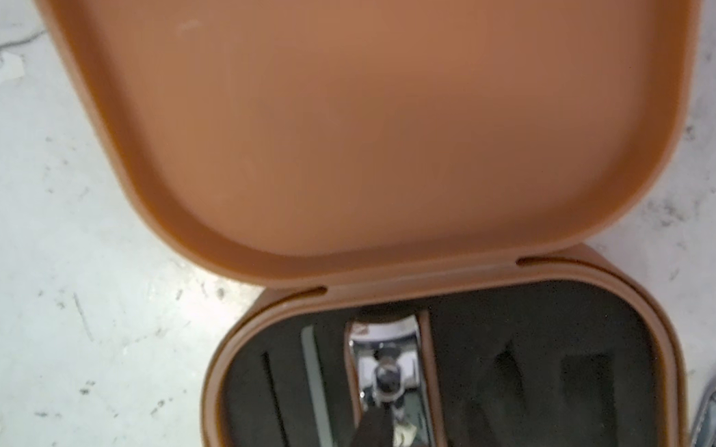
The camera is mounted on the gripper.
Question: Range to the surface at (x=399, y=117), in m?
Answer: About 0.09 m.

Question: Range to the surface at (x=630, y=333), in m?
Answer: About 0.10 m.

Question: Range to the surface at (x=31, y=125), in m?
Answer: About 0.12 m.

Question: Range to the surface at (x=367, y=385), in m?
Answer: About 0.10 m.

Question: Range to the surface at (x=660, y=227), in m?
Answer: About 0.11 m.

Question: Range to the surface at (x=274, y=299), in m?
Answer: About 0.11 m.

